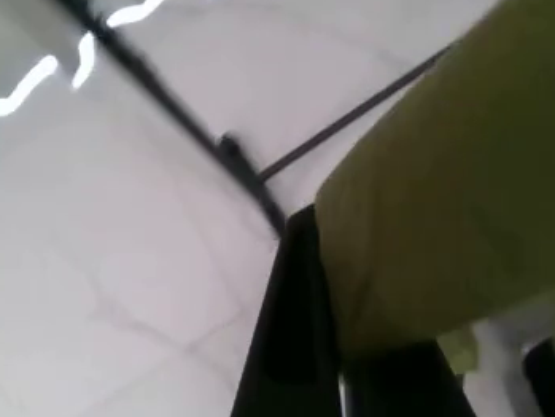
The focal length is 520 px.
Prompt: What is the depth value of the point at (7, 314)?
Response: 115.3 cm.

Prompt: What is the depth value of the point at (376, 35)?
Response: 112.9 cm.

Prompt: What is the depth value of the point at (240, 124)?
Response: 115.0 cm.

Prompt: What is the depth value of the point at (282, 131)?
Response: 111.6 cm.

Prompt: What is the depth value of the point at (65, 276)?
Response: 114.6 cm.

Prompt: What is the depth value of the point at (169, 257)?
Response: 109.4 cm.

